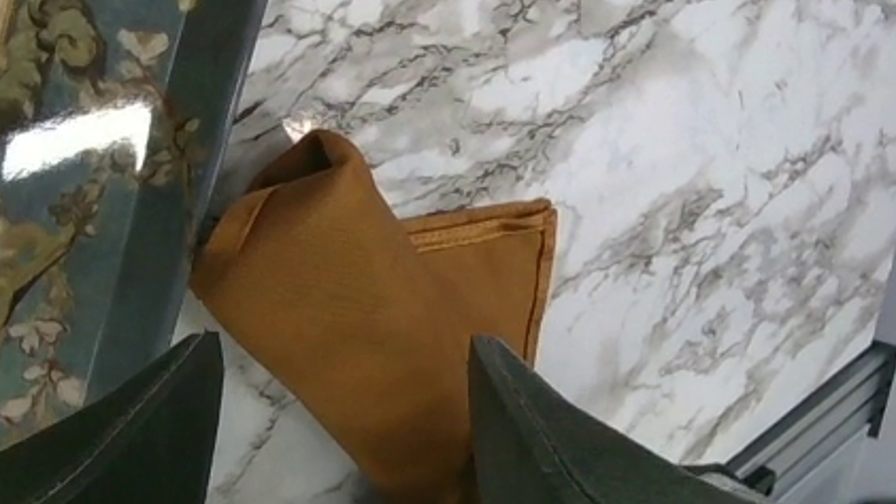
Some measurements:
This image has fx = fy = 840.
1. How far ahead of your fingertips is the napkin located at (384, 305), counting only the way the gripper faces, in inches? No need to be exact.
3 inches.
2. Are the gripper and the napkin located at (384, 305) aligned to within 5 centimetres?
No.
